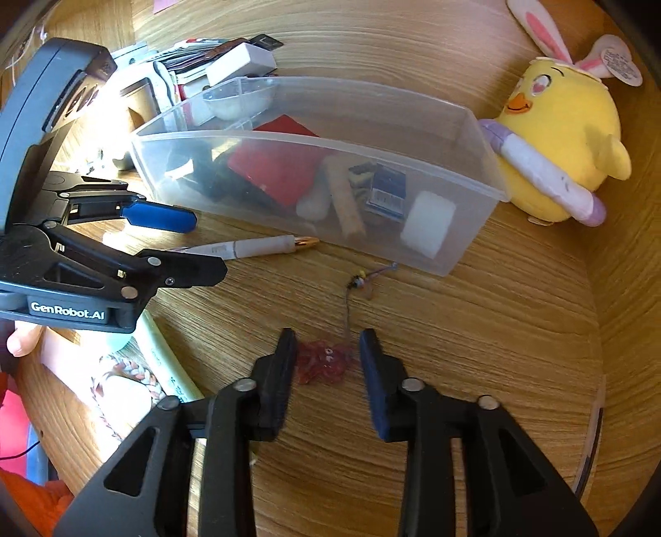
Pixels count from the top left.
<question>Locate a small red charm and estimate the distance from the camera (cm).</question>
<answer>column 322, row 364, 12.1 cm</answer>
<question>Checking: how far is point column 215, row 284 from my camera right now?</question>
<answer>14.1 cm</answer>
